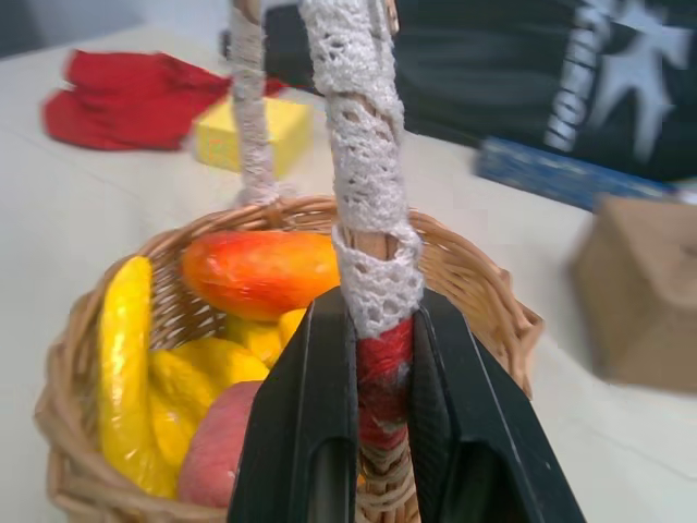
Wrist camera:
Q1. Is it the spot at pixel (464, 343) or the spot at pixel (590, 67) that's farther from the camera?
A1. The spot at pixel (590, 67).

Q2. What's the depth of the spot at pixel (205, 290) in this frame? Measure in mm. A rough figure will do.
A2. 233 millimetres.

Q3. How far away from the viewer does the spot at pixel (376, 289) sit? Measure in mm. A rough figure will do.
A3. 72 millimetres.

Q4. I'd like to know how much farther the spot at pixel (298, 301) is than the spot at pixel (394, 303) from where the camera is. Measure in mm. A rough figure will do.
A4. 161 millimetres.

